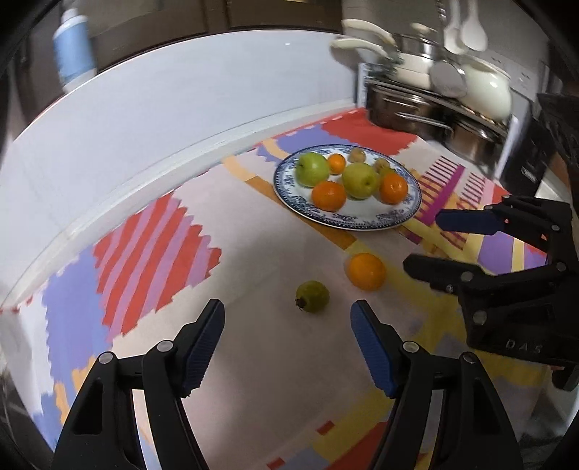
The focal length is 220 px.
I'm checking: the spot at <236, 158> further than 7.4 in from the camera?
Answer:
Yep
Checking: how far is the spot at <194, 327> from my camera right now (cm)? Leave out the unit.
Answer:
9
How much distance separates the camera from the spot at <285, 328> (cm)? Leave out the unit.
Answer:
19
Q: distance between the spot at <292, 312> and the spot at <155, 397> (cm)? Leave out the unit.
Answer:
16
